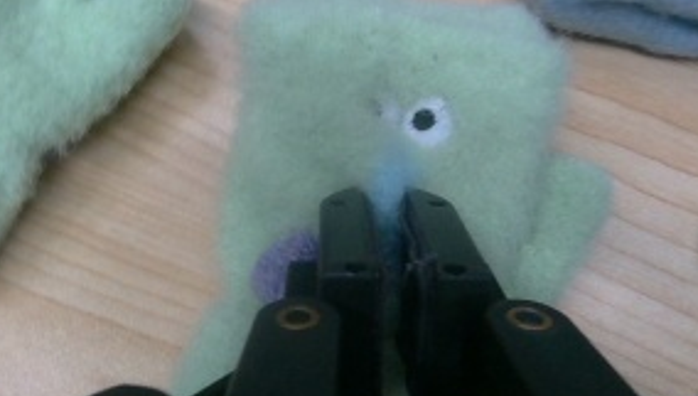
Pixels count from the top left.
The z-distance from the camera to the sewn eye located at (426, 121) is 9 centimetres.
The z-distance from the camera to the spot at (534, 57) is 9 centimetres.
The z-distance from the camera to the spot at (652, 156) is 13 centimetres.
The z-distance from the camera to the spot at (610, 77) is 14 centimetres.
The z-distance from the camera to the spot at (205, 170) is 13 centimetres.
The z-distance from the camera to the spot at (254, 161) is 9 centimetres.
